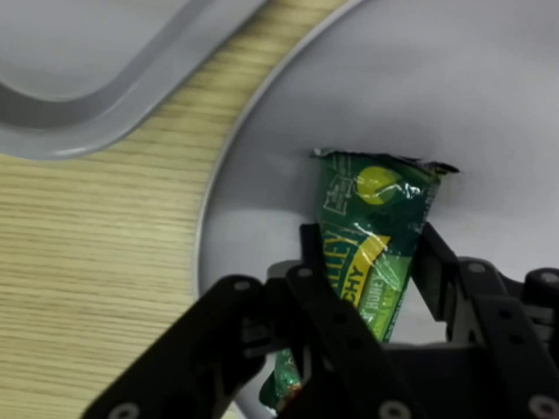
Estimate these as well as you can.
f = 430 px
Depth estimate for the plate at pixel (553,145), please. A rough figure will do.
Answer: Looks like 0.16 meters.
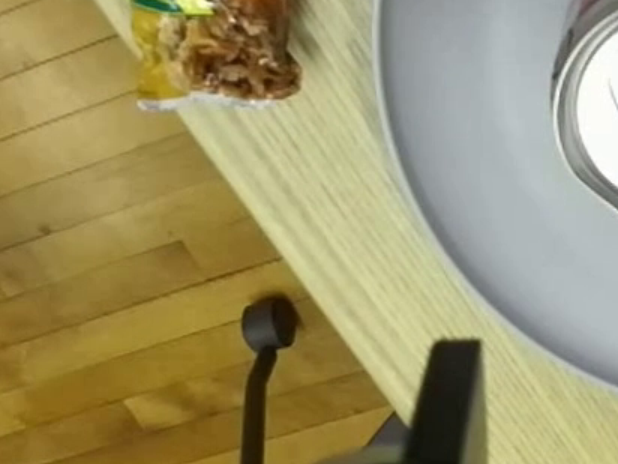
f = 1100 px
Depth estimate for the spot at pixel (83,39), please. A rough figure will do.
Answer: Looks like 1.24 meters.
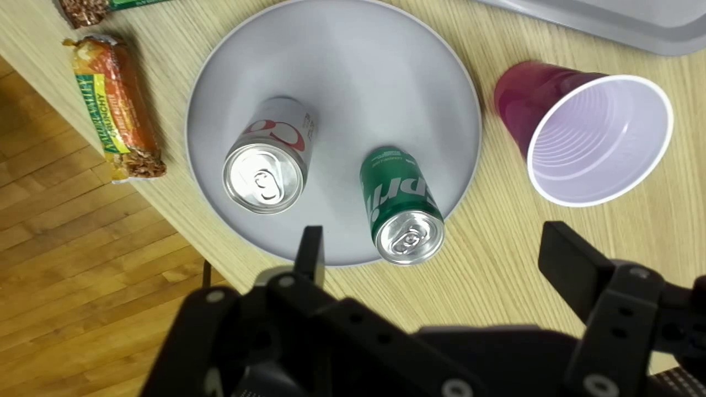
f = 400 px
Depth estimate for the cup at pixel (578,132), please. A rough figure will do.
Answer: Looks like 0.33 meters.
